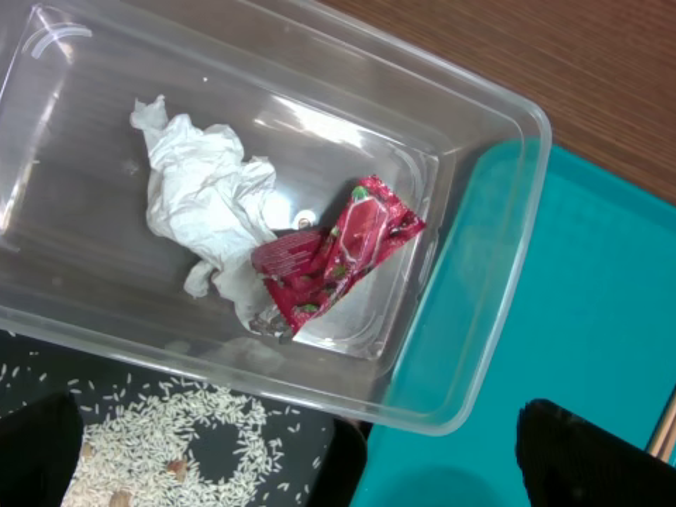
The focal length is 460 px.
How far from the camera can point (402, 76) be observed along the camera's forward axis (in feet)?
0.848

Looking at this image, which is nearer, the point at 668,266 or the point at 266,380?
the point at 266,380

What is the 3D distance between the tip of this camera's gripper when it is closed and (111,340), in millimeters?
150

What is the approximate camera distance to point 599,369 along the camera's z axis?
15.71 inches

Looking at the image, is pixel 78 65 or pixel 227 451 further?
pixel 227 451

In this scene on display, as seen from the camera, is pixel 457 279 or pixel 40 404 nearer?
pixel 40 404

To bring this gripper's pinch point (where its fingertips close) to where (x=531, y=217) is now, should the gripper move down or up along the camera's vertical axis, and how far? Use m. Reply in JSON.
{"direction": "up", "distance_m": 0.053}

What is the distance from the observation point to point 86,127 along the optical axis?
11.23 inches

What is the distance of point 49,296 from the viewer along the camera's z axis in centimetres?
28.1

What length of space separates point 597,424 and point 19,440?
0.440m

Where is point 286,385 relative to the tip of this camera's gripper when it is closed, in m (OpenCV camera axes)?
(-0.018, 0.034, 0.140)

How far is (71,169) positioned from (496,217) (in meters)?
0.269

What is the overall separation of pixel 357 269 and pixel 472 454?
0.608 ft

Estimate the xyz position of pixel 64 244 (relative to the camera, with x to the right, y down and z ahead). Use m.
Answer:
(-0.179, -0.006, 0.284)

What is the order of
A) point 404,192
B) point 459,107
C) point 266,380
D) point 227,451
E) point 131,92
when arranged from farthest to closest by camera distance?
point 404,192 → point 227,451 → point 131,92 → point 459,107 → point 266,380

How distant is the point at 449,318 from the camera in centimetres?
29.9

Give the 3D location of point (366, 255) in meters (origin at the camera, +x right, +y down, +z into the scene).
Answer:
(0.019, 0.001, 0.311)

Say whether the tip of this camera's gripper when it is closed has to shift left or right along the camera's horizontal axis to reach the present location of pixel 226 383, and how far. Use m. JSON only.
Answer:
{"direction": "left", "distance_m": 0.045}

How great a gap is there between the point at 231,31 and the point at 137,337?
20.1cm

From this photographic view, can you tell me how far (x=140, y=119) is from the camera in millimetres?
255

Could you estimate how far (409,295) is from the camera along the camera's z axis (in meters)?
0.344

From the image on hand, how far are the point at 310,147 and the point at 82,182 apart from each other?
15.5cm

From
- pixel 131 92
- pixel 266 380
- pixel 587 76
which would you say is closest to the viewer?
pixel 266 380

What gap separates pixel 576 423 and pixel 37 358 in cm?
31.1

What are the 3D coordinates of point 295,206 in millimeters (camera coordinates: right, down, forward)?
(-31, -34, 325)

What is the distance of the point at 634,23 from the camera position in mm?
402

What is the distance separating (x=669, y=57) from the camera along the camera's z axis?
413mm
